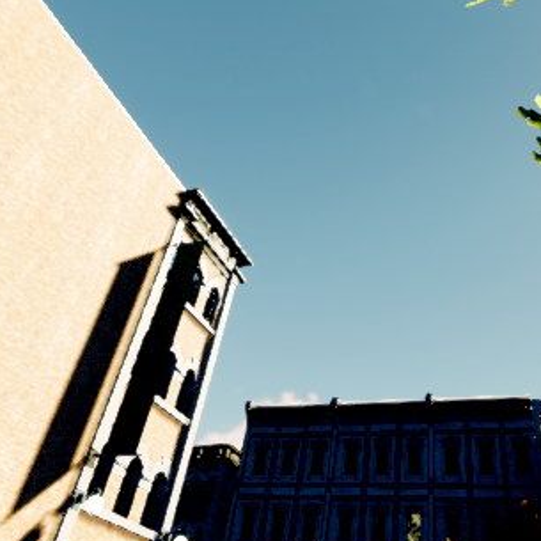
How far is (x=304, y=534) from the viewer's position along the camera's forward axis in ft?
93.5

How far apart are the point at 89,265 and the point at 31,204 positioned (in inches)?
71.5

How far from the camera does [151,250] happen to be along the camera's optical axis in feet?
47.0

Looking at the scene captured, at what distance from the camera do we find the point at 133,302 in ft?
44.8

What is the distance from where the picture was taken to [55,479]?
11.5 meters

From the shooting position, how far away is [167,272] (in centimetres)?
1531

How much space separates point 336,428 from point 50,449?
21.0m

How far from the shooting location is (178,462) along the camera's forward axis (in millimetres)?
14775

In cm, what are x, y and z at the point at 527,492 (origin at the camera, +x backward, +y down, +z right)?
(-2492, 960, 1138)

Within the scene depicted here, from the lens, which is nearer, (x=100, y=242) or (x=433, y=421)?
(x=100, y=242)

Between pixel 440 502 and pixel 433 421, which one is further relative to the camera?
pixel 433 421

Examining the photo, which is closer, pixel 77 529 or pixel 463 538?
pixel 77 529

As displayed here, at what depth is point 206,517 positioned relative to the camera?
32.2m

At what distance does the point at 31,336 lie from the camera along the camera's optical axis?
11139 millimetres

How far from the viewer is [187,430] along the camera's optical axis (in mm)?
15181

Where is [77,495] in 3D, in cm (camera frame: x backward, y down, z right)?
(-1181, 405, -344)

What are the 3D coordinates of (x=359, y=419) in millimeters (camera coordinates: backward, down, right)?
(-30167, 7515, 4782)

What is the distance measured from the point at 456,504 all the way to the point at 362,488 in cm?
446

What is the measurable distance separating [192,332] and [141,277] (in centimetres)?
257

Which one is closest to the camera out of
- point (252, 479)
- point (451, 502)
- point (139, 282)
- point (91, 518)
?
point (91, 518)

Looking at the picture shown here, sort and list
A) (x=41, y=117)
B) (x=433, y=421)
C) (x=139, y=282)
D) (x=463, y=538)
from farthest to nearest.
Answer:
(x=433, y=421) > (x=463, y=538) > (x=139, y=282) > (x=41, y=117)

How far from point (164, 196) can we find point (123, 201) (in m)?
1.57

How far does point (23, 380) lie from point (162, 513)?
5.17 meters
